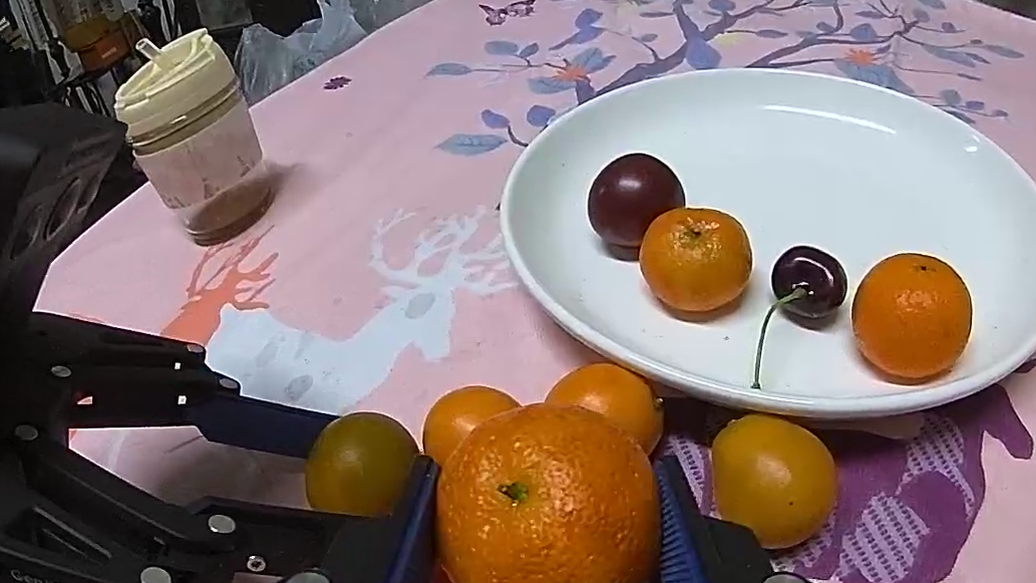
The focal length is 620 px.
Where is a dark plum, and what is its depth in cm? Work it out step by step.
Position in the image: (636, 187)
Edge pixels: (595, 231), (666, 165)
Apparent size = sqrt((666 - 595)^2 + (231 - 165)^2) = 97 px
True size ≈ 4.1 cm
Distance = focal length * true size / apparent size = 620 * 4.1 / 97 = 26.2 cm
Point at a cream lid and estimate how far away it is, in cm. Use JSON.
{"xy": [185, 74], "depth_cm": 29.0}
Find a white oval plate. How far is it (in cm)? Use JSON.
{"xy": [853, 169], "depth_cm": 29.3}
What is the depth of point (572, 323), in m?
0.202
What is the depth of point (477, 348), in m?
0.251
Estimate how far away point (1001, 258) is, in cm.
22.3
